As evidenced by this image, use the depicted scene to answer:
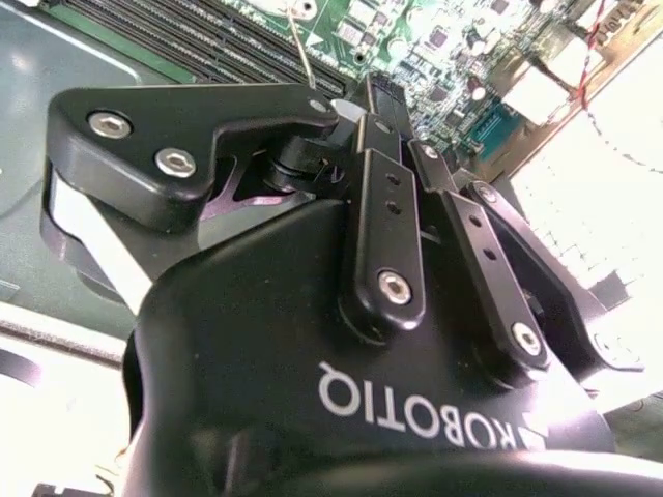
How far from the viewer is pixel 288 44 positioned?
0.192m

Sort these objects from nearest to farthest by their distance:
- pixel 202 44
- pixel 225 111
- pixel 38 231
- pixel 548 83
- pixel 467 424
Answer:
pixel 467 424 < pixel 225 111 < pixel 38 231 < pixel 548 83 < pixel 202 44

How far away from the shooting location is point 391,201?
86mm

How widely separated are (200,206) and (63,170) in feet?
0.077

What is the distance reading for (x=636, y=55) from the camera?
156 millimetres

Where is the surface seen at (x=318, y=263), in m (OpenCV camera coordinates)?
(-0.002, 0.003, 0.071)

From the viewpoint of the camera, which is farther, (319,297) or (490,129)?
(490,129)

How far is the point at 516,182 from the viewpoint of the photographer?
0.190 metres

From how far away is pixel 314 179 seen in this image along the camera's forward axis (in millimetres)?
109

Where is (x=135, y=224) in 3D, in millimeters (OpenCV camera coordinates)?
(-34, -4, 72)

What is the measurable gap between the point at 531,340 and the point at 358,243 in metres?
0.034

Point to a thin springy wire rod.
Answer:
(298, 41)

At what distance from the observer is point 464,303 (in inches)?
3.02

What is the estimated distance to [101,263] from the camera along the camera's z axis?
0.241 ft

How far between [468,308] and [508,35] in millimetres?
163

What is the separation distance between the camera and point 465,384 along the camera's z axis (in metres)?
0.066

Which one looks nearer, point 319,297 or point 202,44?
point 319,297

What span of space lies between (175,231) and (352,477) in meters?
0.049
